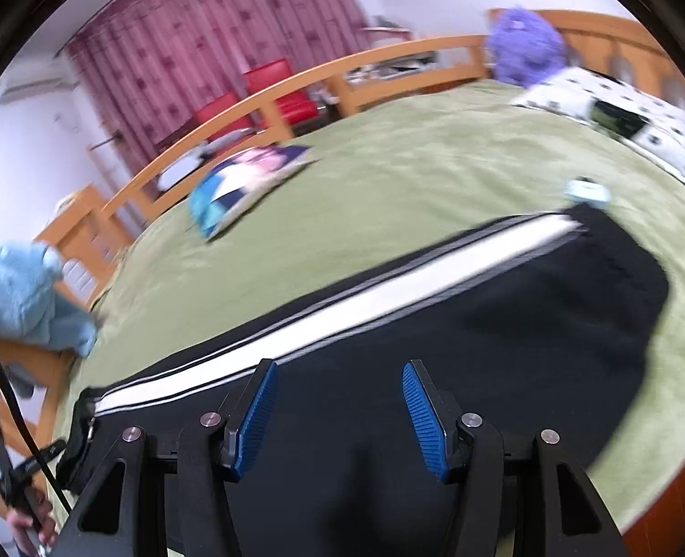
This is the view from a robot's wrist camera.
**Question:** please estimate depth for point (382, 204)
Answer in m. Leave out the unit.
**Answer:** 0.44

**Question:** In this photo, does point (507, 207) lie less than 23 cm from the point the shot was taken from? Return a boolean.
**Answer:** False

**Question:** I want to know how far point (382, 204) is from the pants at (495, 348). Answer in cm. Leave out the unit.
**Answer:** 31

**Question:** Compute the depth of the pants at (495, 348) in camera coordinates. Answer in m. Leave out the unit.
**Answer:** 0.19

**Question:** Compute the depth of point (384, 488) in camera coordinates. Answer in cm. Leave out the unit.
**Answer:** 15

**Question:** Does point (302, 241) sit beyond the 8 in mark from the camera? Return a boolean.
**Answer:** True

